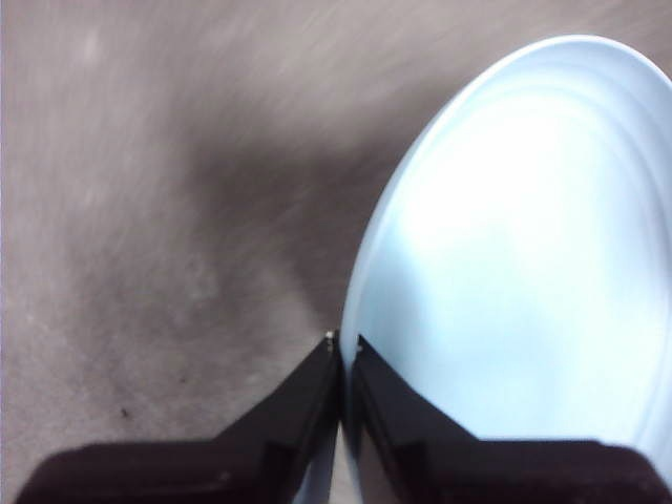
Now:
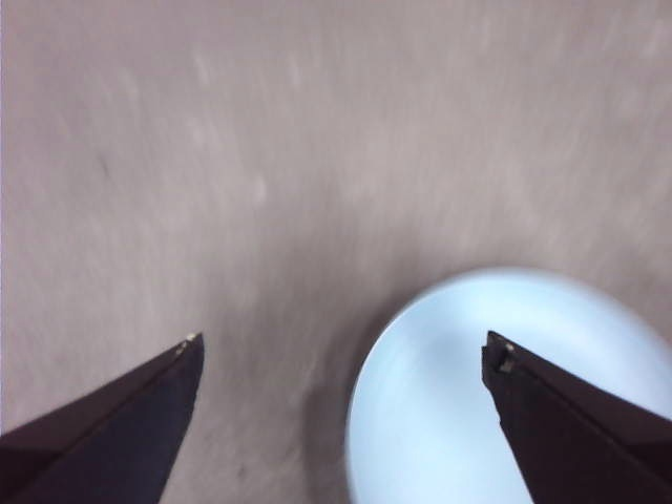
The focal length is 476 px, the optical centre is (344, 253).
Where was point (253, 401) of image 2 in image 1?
[133, 330]
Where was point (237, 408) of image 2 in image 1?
[114, 341]
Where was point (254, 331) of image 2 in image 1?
[122, 244]
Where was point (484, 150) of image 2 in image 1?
out of view
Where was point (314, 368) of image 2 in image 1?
[206, 279]
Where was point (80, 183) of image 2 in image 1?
out of view
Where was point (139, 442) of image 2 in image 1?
on the gripper
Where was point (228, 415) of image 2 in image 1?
[103, 350]
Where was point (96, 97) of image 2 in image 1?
out of view
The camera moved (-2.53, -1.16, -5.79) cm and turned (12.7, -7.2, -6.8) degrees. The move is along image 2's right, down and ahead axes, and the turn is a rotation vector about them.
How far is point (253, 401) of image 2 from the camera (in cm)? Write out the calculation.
Same point in image 1: (133, 330)
Lens distortion: small
Without the rotation = (133, 330) rotated by (-12.7, 7.2, 6.8) degrees = (178, 414)
Shift in x = 178 - 253 = -75 px
Pixels from centre = 178 - 344 = -166 px
Depth = (focal length · move right - pixels from centre · move ahead) / shift = (476 · (-2.53) - (-166) · (-5.79)) / (-75) = (-1204.28 - 961.14) / (-75) = -2165.42 / (-75) = 28.9 cm
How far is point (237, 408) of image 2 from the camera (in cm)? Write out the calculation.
Same point in image 1: (114, 341)
Lens distortion: small
Without the rotation = (114, 341) rotated by (-12.7, 7.2, 6.8) degrees = (158, 423)
Shift in x = 158 - 237 = -79 px
Pixels from centre = 158 - 344 = -186 px
Depth = (focal length · move right - pixels from centre · move ahead) / shift = (476 · (-2.53) - (-186) · (-5.79)) / (-79) = (-1204.28 - 1076.94) / (-79) = -2281.22 / (-79) = 28.9 cm
